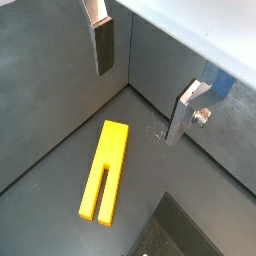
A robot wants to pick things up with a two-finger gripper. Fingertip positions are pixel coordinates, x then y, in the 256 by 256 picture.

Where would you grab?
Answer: [[89, 163], [126, 173]]

